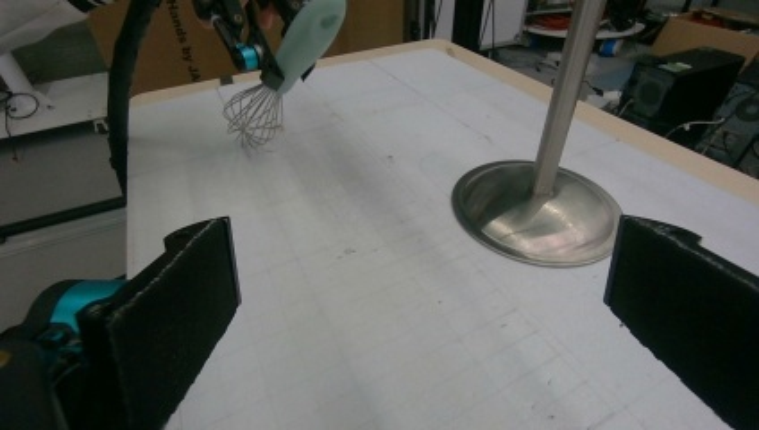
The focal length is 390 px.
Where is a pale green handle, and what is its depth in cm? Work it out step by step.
Pixel: (314, 27)
Edge pixels: (286, 32), (322, 52)
Apparent size = √((322 − 286)² + (52 − 32)²) = 41 px
Real size ≈ 2.4 cm
Depth = focal length × real size / apparent size = 390 × 2.4 / 41 = 22.8 cm
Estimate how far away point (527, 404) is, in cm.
21.5
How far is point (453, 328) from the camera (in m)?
0.254
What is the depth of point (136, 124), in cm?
49.7
